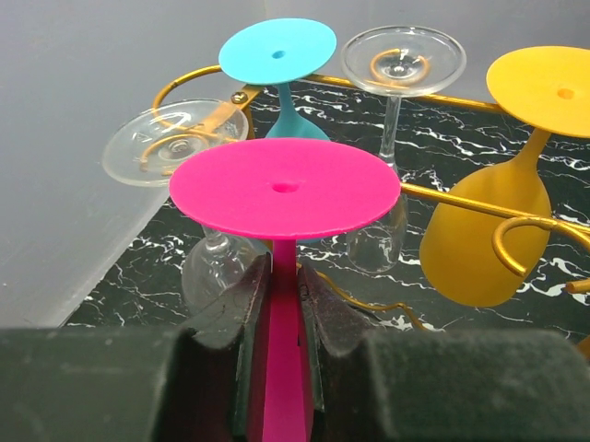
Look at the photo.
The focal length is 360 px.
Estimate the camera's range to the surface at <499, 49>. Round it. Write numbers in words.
Sixty-five centimetres

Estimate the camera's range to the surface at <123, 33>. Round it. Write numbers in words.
Fifty-one centimetres

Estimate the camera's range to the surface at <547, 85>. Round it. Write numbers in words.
Eighteen centimetres

